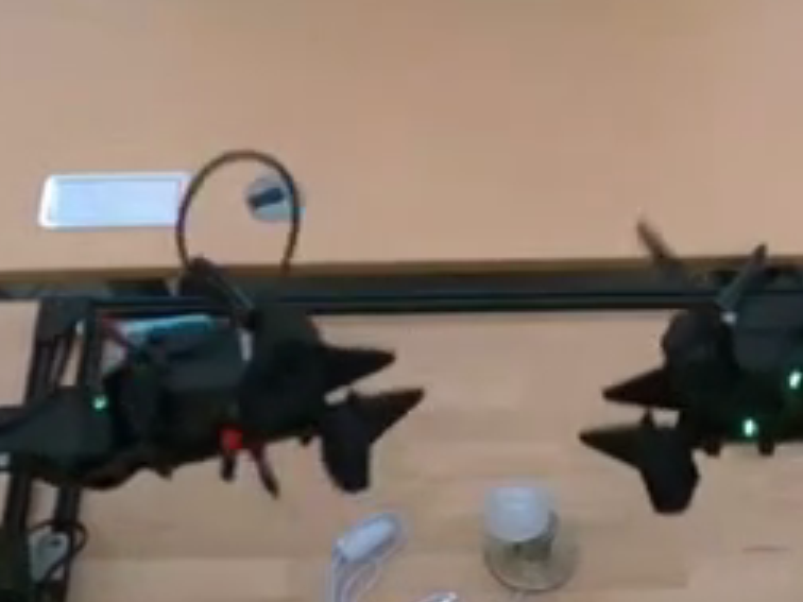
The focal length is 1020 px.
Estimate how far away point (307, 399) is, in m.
0.784
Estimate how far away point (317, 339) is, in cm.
76.2
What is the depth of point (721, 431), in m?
0.754
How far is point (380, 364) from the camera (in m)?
0.871
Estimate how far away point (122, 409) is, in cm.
75.4
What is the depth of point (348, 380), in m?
0.871
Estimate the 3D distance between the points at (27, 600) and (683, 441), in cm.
60.2
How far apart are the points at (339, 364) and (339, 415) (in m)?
0.110
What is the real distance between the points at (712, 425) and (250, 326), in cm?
36.1
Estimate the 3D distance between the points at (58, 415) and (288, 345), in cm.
17.2
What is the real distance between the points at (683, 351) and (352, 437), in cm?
24.6
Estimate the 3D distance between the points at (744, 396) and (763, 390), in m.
0.016
